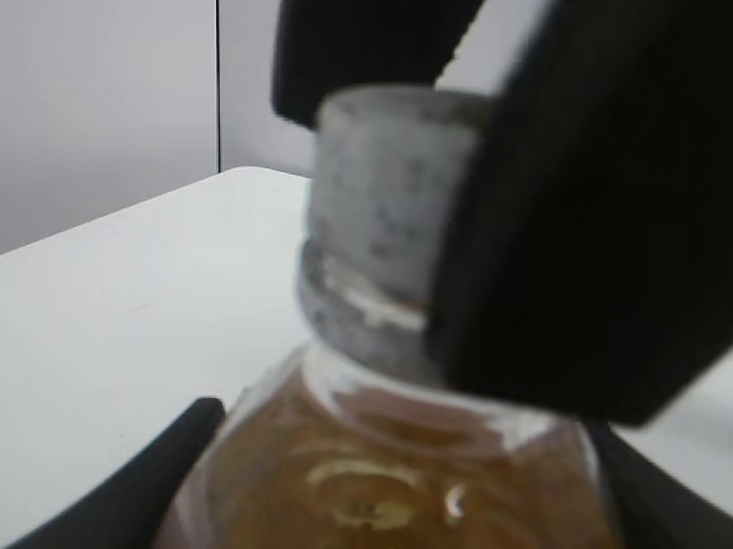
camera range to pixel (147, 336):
38 cm.
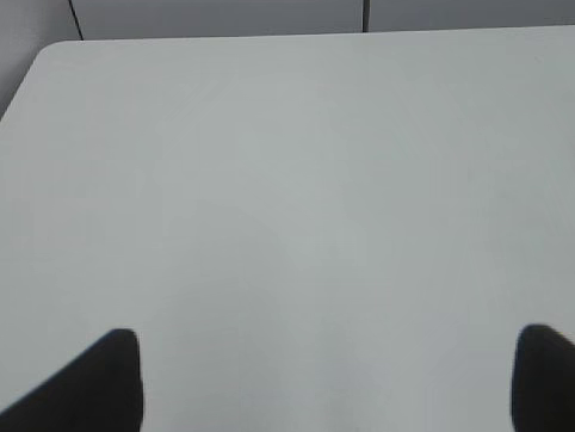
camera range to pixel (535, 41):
64 cm.
